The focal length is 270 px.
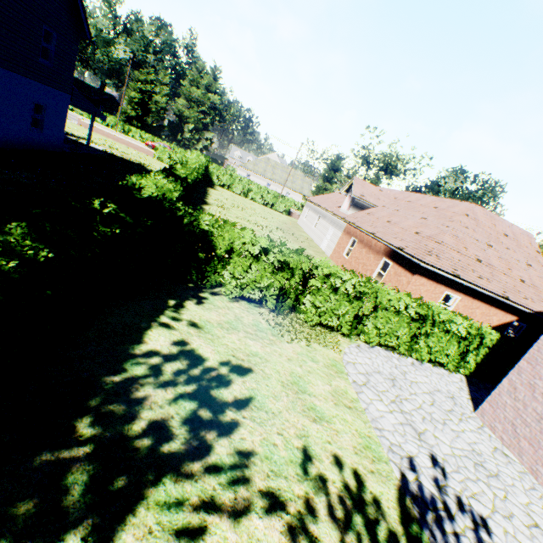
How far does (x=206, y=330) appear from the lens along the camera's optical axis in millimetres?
6969

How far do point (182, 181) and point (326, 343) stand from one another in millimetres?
9998

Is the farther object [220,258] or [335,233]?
[335,233]

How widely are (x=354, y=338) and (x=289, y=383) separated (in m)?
4.78

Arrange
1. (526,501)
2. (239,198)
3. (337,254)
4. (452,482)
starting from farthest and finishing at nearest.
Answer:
1. (239,198)
2. (337,254)
3. (526,501)
4. (452,482)

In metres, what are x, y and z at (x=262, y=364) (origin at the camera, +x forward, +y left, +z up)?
(6.67, 0.22, -2.28)

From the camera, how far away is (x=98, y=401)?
4199 mm

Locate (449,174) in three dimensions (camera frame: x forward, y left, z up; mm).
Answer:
(30516, -19978, 10919)

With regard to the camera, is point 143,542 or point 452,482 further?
point 452,482

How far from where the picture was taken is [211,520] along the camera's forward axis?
344cm

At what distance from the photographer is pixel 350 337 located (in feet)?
32.3

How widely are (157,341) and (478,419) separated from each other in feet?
32.9

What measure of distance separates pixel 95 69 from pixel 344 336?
88919 millimetres

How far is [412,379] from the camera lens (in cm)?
926

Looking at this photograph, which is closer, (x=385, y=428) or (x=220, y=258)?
(x=385, y=428)

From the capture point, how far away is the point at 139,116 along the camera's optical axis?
197 ft

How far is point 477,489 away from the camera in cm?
586

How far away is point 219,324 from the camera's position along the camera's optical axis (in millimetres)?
7449

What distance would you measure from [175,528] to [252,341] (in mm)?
4347

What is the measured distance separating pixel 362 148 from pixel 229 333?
59.5 meters

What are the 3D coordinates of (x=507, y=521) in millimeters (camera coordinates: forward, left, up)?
(5414, -4712, -4983)

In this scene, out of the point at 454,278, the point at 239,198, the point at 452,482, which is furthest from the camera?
the point at 239,198

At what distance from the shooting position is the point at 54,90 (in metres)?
15.4
